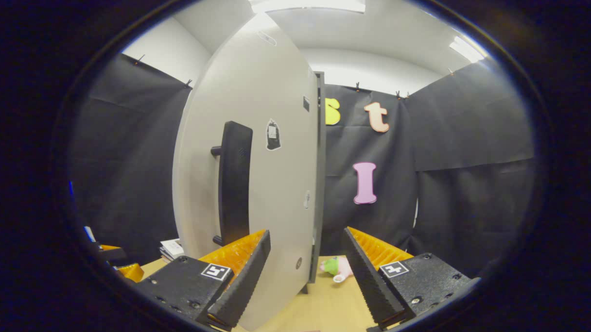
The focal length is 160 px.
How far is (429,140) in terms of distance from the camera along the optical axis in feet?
2.461

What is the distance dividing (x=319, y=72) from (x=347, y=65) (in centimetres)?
101.9

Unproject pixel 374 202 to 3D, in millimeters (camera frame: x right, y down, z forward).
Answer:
(532, 279, 932)

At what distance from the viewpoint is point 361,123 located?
1005 mm

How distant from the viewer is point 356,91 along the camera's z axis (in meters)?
1.048

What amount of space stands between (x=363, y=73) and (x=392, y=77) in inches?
11.84

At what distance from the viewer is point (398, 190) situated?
91.1 cm

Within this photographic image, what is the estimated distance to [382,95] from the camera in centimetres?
100.4

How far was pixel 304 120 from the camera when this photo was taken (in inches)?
14.36

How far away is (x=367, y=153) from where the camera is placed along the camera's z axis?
3.206ft

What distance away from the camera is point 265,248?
12.8 cm

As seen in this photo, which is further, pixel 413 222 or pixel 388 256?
pixel 413 222

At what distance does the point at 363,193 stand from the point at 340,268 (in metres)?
0.569

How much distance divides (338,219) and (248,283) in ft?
3.208

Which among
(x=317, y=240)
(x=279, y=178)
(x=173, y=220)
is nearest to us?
(x=279, y=178)

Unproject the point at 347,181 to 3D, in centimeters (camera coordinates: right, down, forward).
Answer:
(33.6, 11.2, 97.1)

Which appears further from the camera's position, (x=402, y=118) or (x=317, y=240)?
(x=402, y=118)

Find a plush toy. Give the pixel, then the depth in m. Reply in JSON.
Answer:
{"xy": [336, 267], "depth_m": 0.562}
